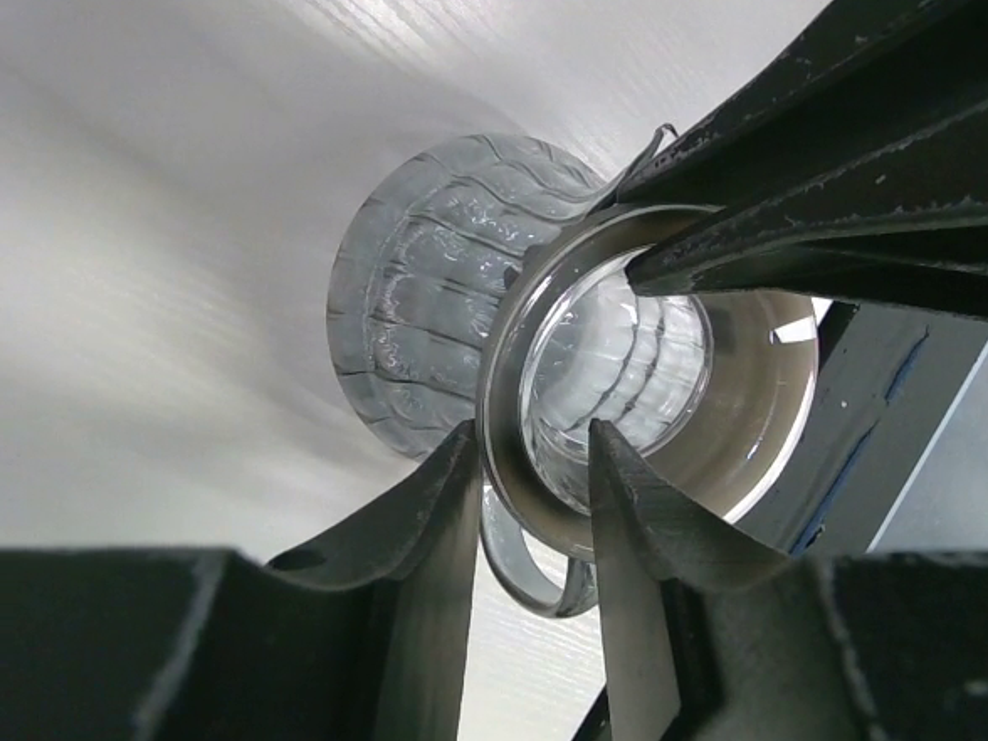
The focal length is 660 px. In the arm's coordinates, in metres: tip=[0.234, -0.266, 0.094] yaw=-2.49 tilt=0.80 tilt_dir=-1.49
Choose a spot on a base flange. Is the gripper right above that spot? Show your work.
Base flange: pixel (501, 392)
Spot straight below the gripper: (535, 434)
Offset right in the image ≈ -0.013 m
Offset up in the image ≈ 0.015 m
Image right, in the arm's axes = (cos(yaw), sin(yaw)) = (cos(-2.49), sin(-2.49)) = (-0.795, -0.606)
Image up, in the arm's axes = (-sin(yaw), cos(yaw)) = (0.606, -0.795)
Move = offset right × image right + offset up × image up = -0.013 × (-0.795, -0.606) + 0.015 × (0.606, -0.795) = (0.019, -0.004) m
New position = tip + move = (0.234, -0.266) + (0.019, -0.004) = (0.253, -0.270) m
Distance to move = √(0.019² + (-0.004)²) = 0.019 m
Lined up (within 0.02 m)? 0.019 < 0.02, so yes
